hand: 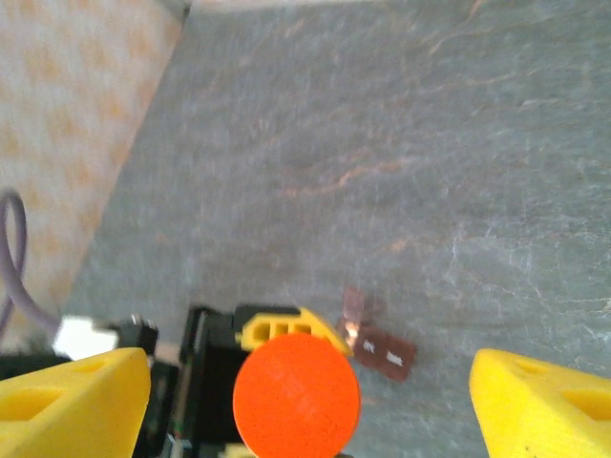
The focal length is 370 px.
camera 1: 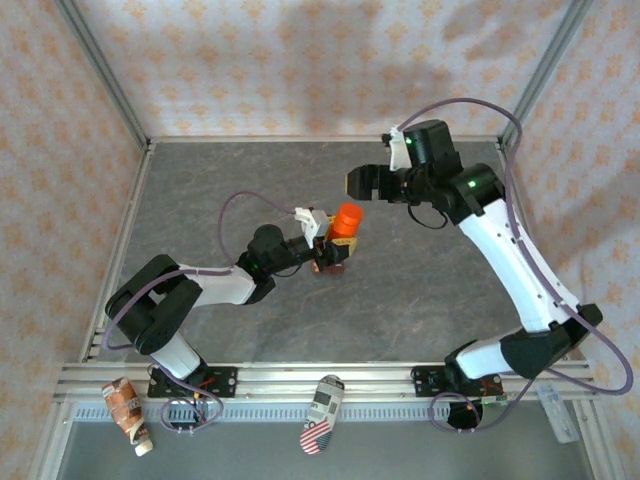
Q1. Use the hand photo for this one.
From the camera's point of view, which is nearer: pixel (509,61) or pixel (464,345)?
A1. Pretty sure it's pixel (464,345).

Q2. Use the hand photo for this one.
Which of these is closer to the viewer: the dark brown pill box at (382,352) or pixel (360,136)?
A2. Closer: the dark brown pill box at (382,352)

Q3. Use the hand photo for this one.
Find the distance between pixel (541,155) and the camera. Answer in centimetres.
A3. Close to 38 cm.

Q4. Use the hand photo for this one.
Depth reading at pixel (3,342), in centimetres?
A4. Around 65 cm.

